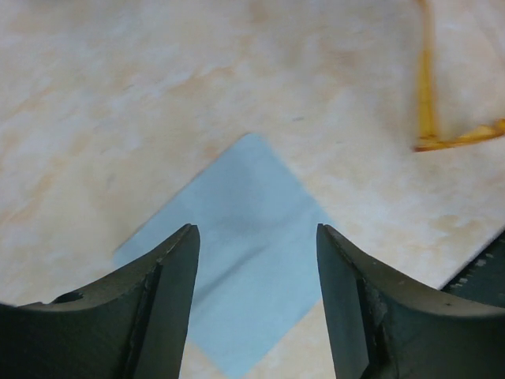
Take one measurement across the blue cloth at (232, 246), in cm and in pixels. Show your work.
Real size ≈ 13.5 cm
Edges: (178, 192), (302, 316)
Size in pixels = √((302 − 178)² + (316 − 192)²) = 175 px
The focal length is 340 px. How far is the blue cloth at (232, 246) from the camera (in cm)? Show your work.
Distance = focal length × real size ÷ size in pixels = 340 × 13.5 ÷ 175 = 26.2 cm
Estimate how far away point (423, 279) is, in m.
0.294
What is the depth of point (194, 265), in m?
0.140
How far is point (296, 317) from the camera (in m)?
0.265
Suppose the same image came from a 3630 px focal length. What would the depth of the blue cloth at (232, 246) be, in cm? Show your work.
Distance = focal length × real size ÷ size in pixels = 3630 × 13.5 ÷ 175 = 280.0 cm
